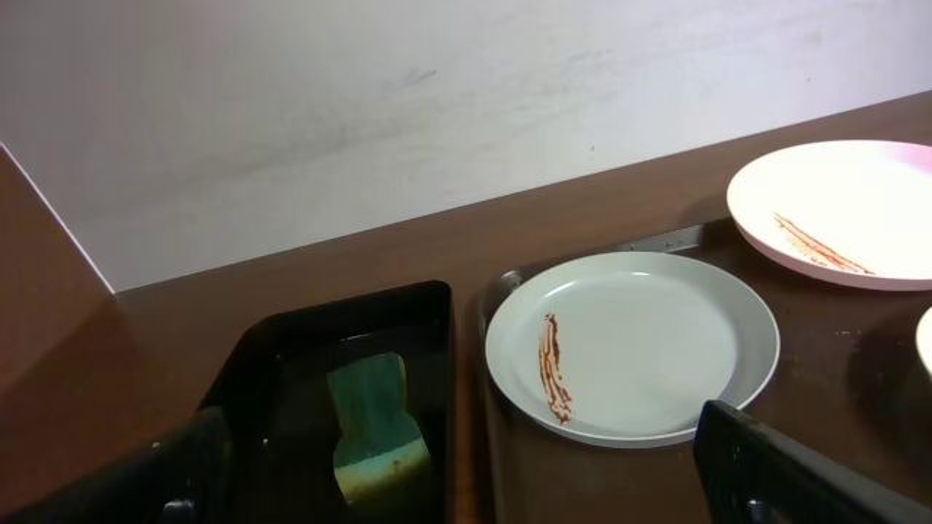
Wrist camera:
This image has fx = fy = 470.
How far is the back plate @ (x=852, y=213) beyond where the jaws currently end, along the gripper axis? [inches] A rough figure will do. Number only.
11
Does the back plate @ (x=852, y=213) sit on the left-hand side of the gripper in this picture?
No.
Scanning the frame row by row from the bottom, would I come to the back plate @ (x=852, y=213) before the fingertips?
No.
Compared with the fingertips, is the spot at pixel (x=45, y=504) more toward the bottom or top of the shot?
Bottom.
